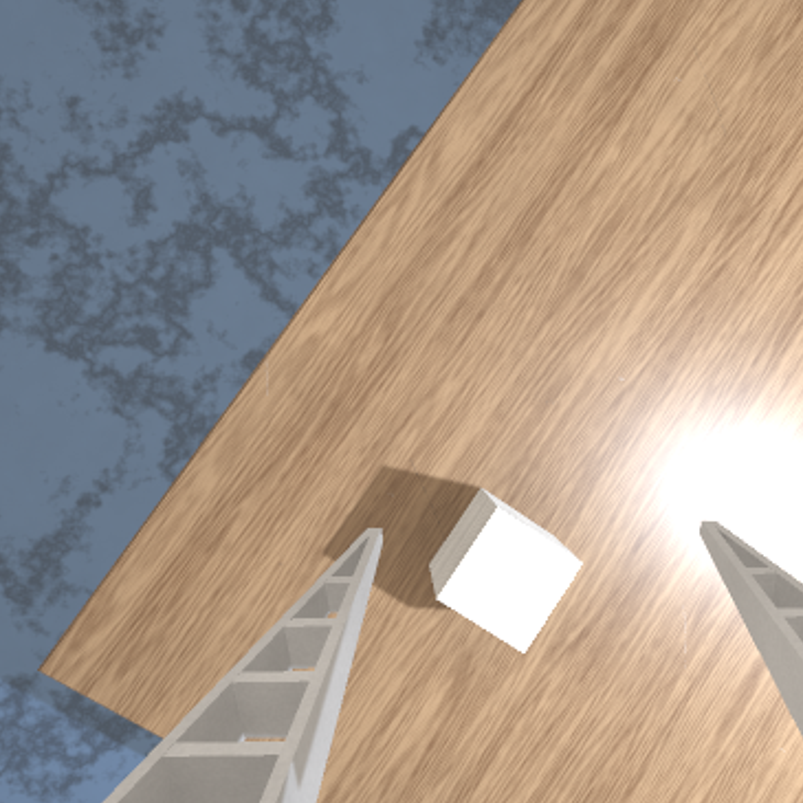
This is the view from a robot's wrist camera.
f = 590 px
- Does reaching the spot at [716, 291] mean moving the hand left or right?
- Right.
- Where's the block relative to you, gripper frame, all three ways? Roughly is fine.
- Left by 1 centimetre, then down by 11 centimetres, then forward by 13 centimetres.
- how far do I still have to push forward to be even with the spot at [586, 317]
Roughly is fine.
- Approx. 23 centimetres.
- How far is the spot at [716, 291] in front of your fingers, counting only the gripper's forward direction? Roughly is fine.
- Approx. 26 centimetres.
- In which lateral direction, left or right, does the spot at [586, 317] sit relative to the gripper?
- Right.
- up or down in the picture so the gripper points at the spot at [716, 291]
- Up.
